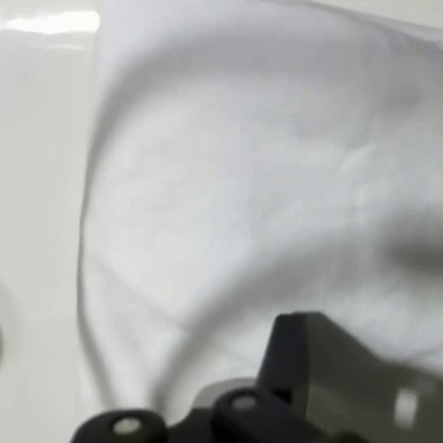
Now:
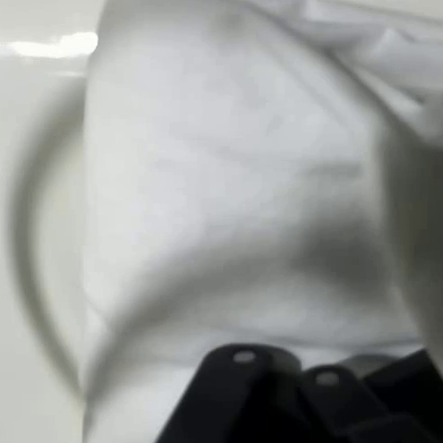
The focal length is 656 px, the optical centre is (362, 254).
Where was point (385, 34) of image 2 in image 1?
[358, 10]
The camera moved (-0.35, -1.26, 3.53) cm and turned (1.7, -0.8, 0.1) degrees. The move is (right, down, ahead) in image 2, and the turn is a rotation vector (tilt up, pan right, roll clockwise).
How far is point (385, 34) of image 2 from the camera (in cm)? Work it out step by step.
Match in image 1: (358, 10)
Lens distortion: small
With the camera's turn undone = (358, 10) rotated by (-1.7, 0.8, -0.1) degrees = (367, 32)
Shift in x = 367 − 385 = -18 px
Pixels from centre = 367 − 362 = 5 px
Depth = (focal length × move right − pixels from centre × move ahead) / shift = (656 × (-0.35) − 5 × 3.53) / (-18) = (-229.6 − 17.65) / (-18) = -247.25 / (-18) = 13.7 cm
